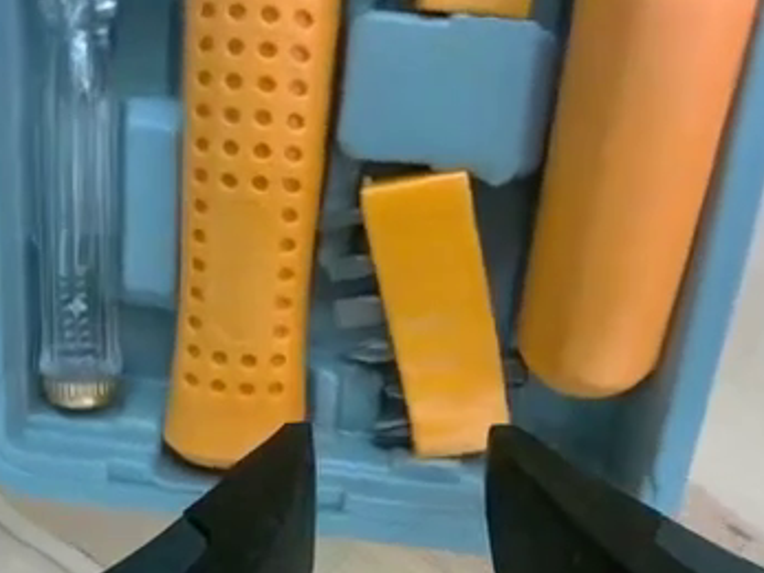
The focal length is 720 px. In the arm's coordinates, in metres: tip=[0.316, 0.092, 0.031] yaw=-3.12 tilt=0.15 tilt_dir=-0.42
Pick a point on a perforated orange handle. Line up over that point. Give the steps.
Perforated orange handle: at (249, 190)
Going straight down, the gripper lands at: (429, 421)
Error right in the picture ≈ -0.029 m
Error up in the picture ≈ 0.040 m
Picture right, in the arm's axes = (cos(yaw), sin(yaw)) = (cos(-3.12), sin(-3.12)) = (-1.000, -0.022)
Picture up, in the arm's axes = (-sin(yaw), cos(yaw)) = (0.022, -1.000)
Move = error right × picture right + error up × picture up = -0.029 × (-1.000, -0.022) + 0.040 × (0.022, -1.000) = (0.030, -0.039) m
New position = tip + move = (0.316, 0.092) + (0.030, -0.039) = (0.346, 0.053) m
Distance to move = √(0.030² + (-0.039)²) = 0.049 m
Lined up before moving (within 0.02 m)? 0.049 ≥ 0.02, so no
